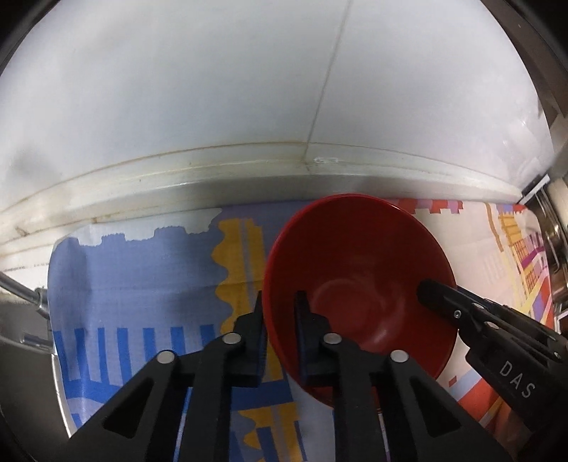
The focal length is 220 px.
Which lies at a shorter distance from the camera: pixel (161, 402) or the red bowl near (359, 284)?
Pixel (161, 402) sits closer.
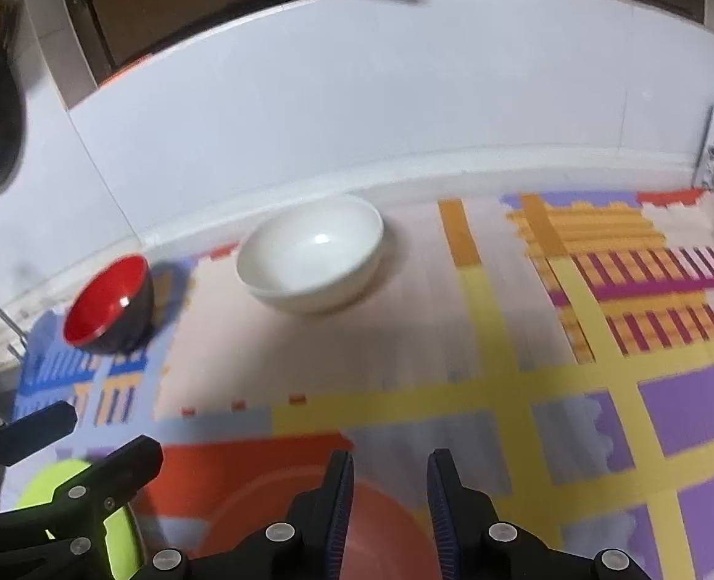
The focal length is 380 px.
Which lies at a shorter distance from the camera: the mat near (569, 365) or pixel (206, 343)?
The mat near (569, 365) sits closer.
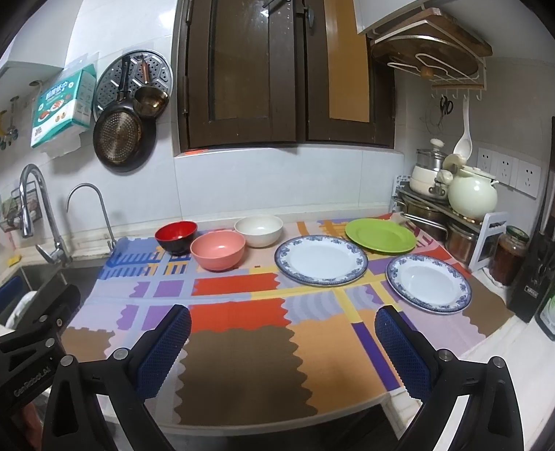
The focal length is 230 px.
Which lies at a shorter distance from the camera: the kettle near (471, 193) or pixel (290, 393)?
Pixel (290, 393) sits closer.
